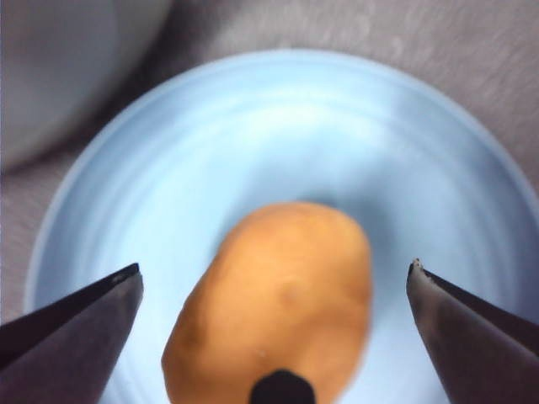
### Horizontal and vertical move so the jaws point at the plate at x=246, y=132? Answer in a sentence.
Move 1.4 centimetres left and 3.8 centimetres up.

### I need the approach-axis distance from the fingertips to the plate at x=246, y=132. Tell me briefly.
Approximately 6.0 centimetres.

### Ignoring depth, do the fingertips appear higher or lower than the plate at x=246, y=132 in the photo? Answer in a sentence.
The fingertips are lower in the photo.

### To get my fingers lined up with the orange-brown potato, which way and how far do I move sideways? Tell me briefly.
Around 0.1 centimetres right.

